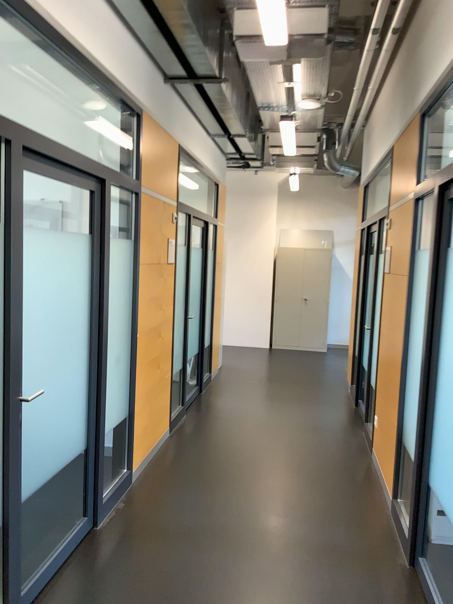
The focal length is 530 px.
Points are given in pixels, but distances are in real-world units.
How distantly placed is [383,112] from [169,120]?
5.98ft

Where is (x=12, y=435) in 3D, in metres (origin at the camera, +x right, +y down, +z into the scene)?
(-0.85, 0.53, 2.11)

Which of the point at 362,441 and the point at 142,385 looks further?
the point at 362,441

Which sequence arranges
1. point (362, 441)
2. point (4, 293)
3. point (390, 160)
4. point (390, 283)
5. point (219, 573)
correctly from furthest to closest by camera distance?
point (362, 441) → point (390, 160) → point (390, 283) → point (219, 573) → point (4, 293)

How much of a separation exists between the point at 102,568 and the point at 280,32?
3037mm

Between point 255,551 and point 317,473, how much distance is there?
1.24 m

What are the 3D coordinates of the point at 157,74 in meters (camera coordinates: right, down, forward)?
(-0.52, -1.71, 4.00)

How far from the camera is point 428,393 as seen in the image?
286 centimetres

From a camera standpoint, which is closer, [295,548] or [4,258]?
[4,258]

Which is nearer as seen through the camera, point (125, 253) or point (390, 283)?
point (125, 253)

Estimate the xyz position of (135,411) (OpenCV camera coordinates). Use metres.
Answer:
(-0.66, 0.79, 3.85)

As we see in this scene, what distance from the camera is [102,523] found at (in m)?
3.21

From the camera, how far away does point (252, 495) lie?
3674 mm

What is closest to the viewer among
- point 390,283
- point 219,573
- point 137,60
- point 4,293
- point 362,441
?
point 4,293

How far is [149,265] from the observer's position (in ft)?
13.7

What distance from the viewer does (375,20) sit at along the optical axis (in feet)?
13.2

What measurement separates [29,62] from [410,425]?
3.70m

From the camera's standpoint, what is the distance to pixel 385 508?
3.53 m

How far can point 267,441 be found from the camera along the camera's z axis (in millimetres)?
4787

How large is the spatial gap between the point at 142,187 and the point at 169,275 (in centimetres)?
91

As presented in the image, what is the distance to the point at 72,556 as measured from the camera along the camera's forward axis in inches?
112

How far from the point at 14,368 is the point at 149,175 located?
92.2 inches

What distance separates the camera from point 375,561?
2.95 m
